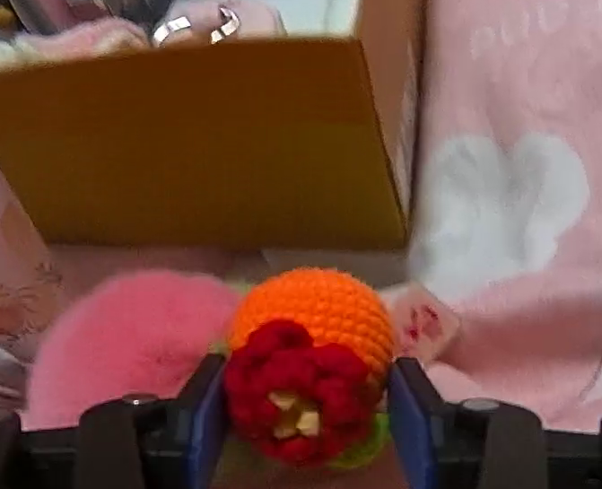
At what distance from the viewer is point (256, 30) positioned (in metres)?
0.308

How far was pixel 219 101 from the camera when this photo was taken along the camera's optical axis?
0.216 metres

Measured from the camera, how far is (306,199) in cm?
25.4

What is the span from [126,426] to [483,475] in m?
0.049

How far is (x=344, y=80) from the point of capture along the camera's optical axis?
0.645ft

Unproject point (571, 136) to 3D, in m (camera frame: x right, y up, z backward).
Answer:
(0.098, 0.038, -0.226)

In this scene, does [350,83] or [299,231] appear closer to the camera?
[350,83]

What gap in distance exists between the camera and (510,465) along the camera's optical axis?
7.8 cm

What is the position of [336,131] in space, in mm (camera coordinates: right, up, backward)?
(12, 37, -217)

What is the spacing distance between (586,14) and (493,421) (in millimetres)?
200

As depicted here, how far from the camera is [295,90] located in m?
0.205

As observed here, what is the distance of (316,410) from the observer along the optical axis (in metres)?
0.123

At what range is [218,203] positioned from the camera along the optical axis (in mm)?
268

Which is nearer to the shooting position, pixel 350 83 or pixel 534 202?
pixel 350 83

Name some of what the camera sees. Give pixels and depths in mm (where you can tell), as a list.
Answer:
- crochet toy [315,373]: 121 mm
- box [109,167]: 259 mm
- pink pompom [135,328]

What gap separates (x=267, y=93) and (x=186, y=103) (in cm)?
3.0

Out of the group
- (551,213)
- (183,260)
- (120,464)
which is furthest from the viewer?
(183,260)

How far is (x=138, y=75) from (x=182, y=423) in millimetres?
143
